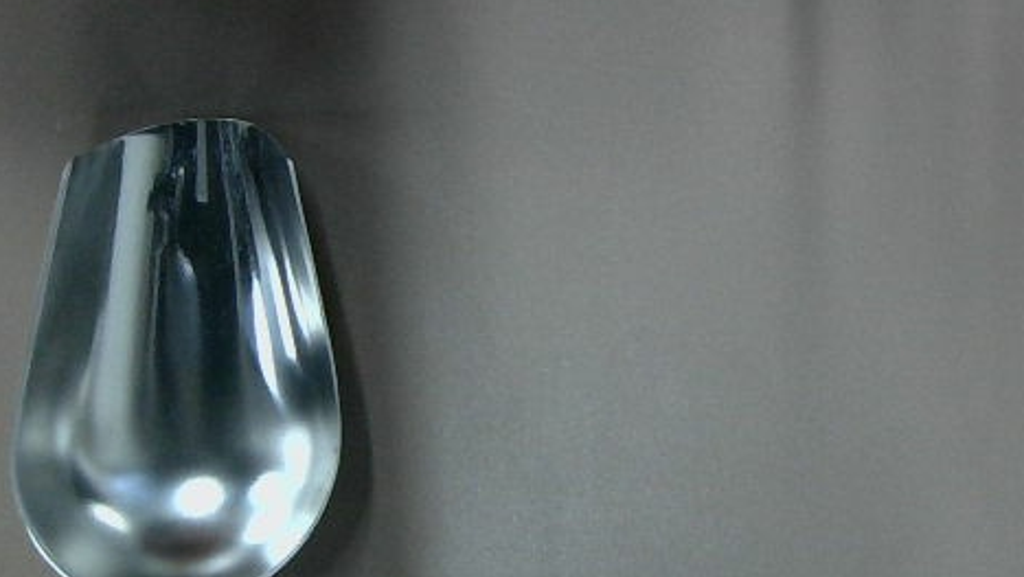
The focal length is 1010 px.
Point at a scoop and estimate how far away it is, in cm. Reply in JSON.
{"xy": [178, 433], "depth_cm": 31.4}
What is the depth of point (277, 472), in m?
0.319
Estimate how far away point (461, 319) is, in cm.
34.6
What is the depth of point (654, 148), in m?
0.346
